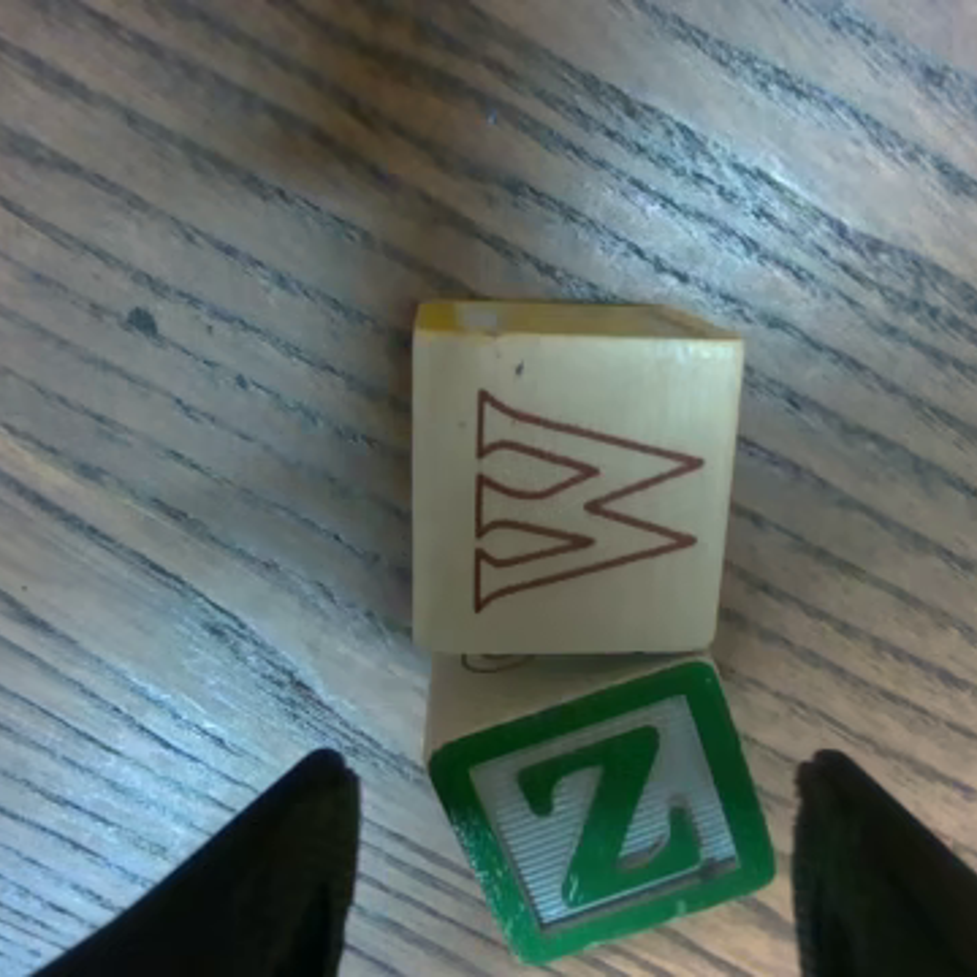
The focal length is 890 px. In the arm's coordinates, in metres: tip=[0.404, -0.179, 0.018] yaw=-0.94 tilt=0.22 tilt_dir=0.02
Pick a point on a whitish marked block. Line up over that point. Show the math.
Whitish marked block: at (576, 397)
Going straight down, the gripper lands at: (555, 802)
Offset right in the picture ~ 0.001 m
Offset up in the picture ~ 0.045 m
Picture right, in the arm's axes = (cos(yaw), sin(yaw)) = (cos(-0.94), sin(-0.94)) = (0.590, -0.808)
Picture up, in the arm's axes = (-sin(yaw), cos(yaw)) = (0.808, 0.590)
Move = offset right * picture right + offset up * picture up = 0.001 * (0.590, -0.808) + 0.045 * (0.808, 0.590) = (0.037, 0.026) m
New position = tip + move = (0.404, -0.179) + (0.037, 0.026) = (0.441, -0.153) m
Length of the move = sqrt(0.037**2 + 0.026**2) = 0.045 m
Lined up to begin with (within 0.02 m)? 0.045 >= 0.02, so no
